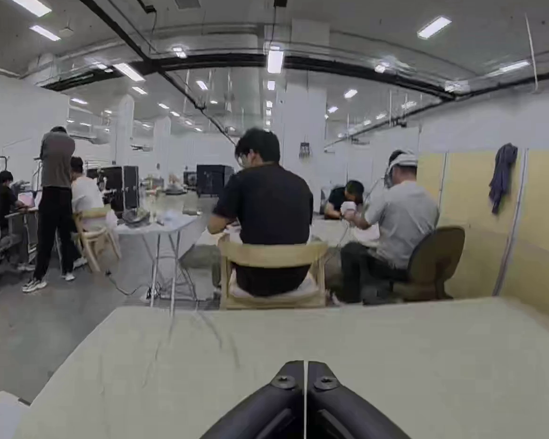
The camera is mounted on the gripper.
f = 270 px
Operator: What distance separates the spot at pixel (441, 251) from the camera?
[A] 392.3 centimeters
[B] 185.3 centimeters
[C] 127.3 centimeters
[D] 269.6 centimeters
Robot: [C]
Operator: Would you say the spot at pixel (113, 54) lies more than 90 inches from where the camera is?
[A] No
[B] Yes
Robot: [B]
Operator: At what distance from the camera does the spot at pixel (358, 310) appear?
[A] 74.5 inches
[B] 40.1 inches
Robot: [B]
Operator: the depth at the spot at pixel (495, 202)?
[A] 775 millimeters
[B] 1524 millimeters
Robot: [B]
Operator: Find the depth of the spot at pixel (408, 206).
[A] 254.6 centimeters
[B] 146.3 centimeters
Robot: [B]
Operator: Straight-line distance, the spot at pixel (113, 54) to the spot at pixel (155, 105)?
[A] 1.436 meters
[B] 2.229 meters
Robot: [B]
